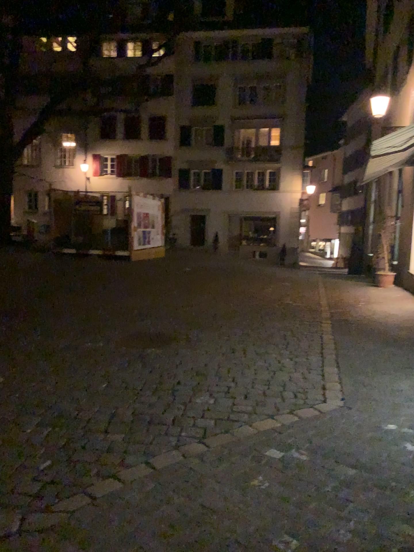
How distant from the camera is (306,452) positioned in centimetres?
285

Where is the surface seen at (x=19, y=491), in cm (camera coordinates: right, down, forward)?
(-100, 118, 244)

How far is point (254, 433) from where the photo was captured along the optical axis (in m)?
3.12

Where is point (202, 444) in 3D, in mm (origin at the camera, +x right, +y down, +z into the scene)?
(-22, 1126, 2959)

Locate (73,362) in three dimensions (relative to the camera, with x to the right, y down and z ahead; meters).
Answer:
(-1.30, 0.91, 4.49)

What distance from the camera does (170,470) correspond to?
2.66 m

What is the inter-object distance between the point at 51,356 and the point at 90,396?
3.77ft

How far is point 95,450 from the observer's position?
288cm

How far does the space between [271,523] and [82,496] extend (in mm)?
994

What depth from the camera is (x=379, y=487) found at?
2.48 meters

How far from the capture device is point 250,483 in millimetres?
2533

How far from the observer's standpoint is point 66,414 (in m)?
3.39

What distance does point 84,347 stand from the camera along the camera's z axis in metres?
4.98

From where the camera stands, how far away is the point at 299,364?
14.9 ft

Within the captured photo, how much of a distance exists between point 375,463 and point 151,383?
198cm

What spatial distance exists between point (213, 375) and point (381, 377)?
1.53m
